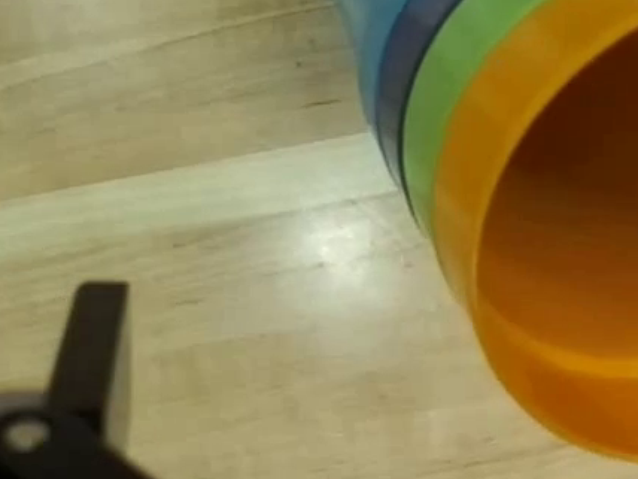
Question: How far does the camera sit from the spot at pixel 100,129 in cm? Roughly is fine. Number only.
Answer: 40

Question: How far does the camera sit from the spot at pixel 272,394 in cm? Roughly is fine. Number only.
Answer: 46

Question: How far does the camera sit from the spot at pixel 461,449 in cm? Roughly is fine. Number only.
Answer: 49

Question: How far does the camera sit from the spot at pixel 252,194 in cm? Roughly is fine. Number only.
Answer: 42

